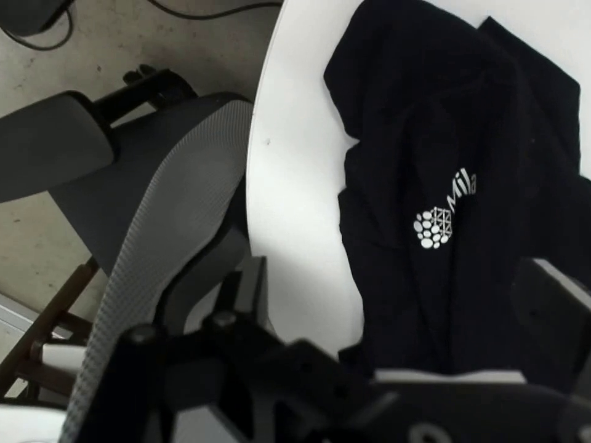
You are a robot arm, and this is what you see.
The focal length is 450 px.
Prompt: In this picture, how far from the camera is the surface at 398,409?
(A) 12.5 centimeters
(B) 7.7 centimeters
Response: (B)

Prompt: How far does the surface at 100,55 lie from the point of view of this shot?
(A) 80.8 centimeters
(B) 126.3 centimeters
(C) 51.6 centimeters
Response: (B)

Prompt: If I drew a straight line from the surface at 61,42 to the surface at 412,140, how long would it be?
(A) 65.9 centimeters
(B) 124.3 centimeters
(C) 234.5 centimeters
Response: (B)

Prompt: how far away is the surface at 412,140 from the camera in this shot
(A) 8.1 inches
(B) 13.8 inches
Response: (B)

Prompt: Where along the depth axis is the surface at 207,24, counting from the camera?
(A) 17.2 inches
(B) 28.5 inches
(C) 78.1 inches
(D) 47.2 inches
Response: (D)

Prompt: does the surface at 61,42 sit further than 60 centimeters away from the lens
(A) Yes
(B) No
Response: (A)

